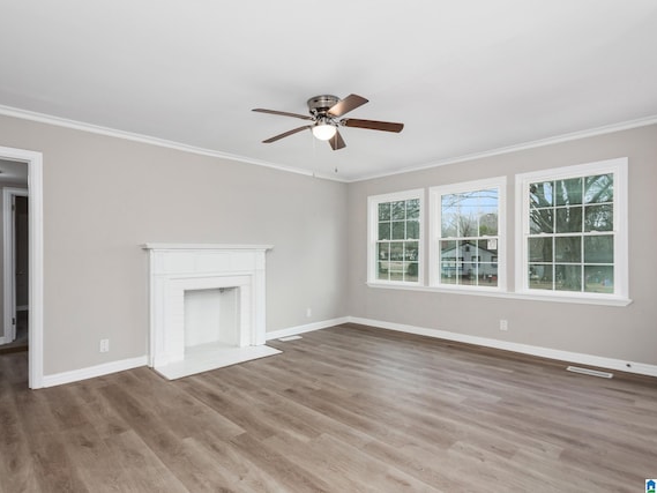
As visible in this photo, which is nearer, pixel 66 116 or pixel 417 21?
pixel 417 21

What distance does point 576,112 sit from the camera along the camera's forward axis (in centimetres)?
376

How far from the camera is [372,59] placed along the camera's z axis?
264 cm

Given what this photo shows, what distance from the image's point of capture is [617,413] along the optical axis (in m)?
3.15

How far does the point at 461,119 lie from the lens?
3.85 meters

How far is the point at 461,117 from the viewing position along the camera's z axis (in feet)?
12.4

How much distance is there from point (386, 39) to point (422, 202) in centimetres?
373

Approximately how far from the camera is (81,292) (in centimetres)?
381

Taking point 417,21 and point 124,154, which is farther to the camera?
point 124,154

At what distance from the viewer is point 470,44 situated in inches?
97.4

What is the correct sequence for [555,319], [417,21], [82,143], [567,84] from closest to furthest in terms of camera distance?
[417,21] < [567,84] < [82,143] < [555,319]

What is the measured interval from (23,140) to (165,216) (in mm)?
1532

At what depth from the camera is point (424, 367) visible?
169 inches

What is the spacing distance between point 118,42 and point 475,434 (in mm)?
3653

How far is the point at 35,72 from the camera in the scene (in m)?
2.73

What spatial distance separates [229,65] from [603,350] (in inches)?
189

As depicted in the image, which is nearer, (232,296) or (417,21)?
(417,21)

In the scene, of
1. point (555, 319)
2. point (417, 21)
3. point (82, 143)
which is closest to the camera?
point (417, 21)

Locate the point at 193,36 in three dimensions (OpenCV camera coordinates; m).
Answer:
(-0.86, -1.33, 2.33)

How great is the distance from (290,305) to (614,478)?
4.32 meters

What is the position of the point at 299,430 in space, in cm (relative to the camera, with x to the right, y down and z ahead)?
(-22, 138, 281)

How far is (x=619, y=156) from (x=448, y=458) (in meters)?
3.76

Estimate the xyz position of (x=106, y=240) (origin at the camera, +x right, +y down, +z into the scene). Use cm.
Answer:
(-243, -6, 399)
